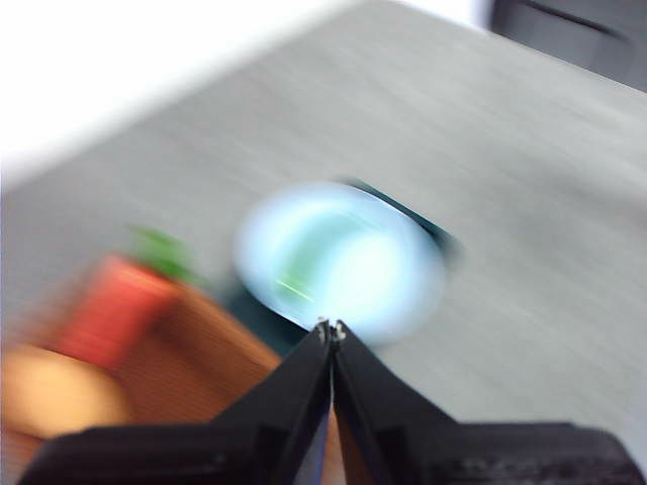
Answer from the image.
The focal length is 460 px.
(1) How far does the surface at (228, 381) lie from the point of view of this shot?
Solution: 44.4 centimetres
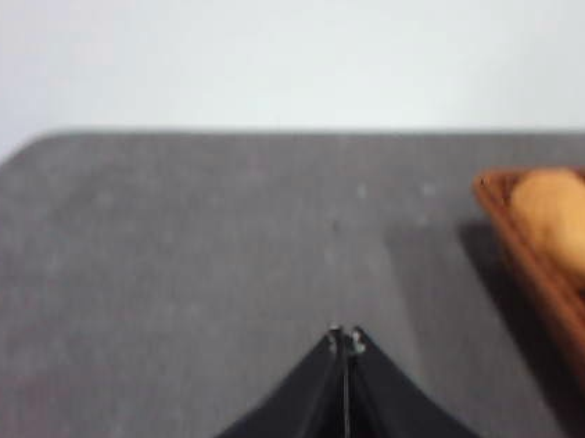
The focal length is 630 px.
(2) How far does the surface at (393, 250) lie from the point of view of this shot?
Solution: 48.3 centimetres
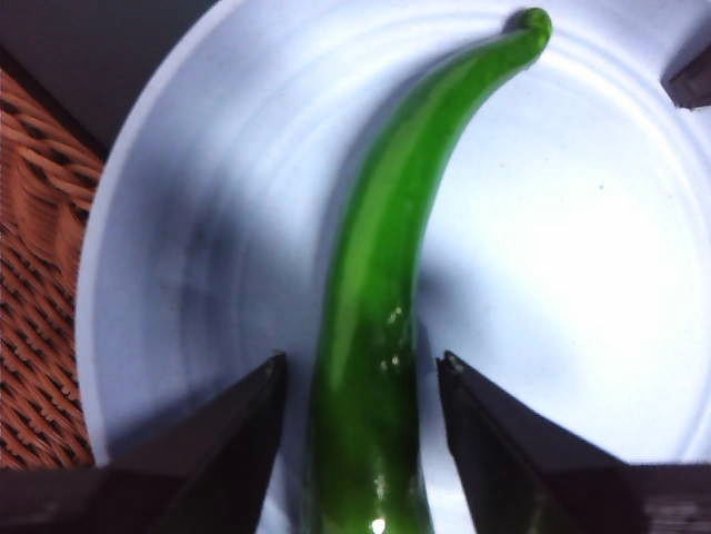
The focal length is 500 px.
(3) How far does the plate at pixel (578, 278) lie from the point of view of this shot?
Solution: 17.2 centimetres
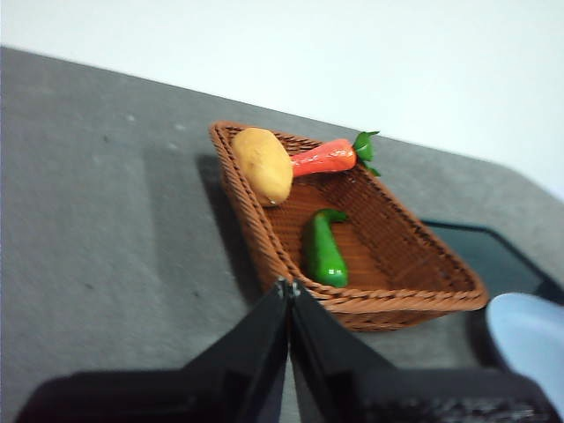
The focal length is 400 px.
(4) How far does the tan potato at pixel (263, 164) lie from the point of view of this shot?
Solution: 39.1 centimetres
